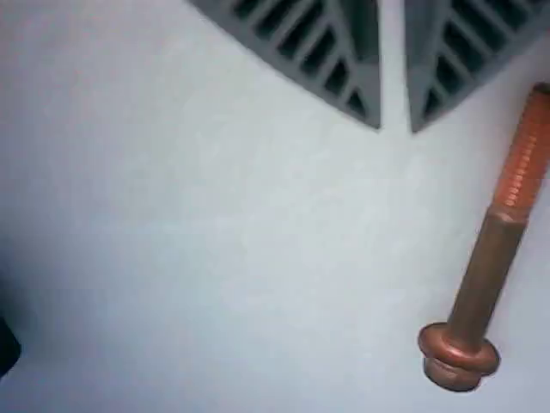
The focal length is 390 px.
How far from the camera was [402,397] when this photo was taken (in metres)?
0.15

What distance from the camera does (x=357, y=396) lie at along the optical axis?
0.16 metres

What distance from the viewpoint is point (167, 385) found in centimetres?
16.6

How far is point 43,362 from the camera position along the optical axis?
0.17m

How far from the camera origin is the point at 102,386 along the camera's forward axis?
0.17 meters

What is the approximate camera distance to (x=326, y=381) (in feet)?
0.53

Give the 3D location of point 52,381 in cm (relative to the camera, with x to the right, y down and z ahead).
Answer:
(-9.7, 7.7, 17.1)

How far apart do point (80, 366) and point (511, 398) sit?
0.18m

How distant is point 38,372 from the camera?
6.81 inches

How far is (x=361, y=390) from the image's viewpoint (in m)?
0.16

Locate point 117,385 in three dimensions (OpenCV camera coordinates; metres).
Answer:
(-0.068, 0.077, 0.168)

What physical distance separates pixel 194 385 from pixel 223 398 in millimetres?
13
